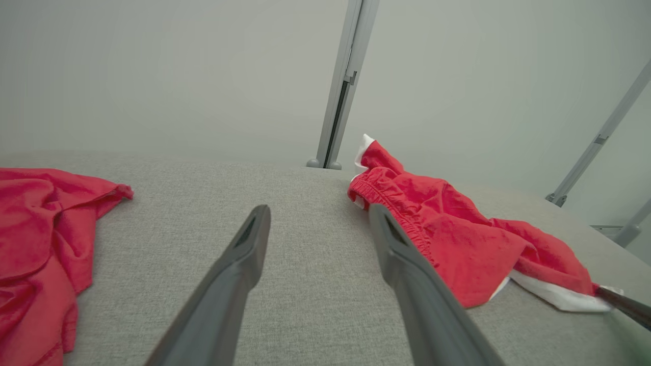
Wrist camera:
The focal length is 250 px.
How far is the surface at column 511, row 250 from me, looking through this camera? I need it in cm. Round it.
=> The distance between the camera and the surface at column 511, row 250 comes out to 25 centimetres.
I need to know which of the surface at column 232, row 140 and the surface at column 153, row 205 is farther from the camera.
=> Between the surface at column 153, row 205 and the surface at column 232, row 140, the one that lies farther from the camera is the surface at column 232, row 140.
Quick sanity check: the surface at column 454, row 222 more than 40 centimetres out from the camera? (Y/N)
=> N.
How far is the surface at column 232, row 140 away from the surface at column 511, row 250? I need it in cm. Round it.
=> The surface at column 232, row 140 and the surface at column 511, row 250 sit about 66 centimetres from each other.
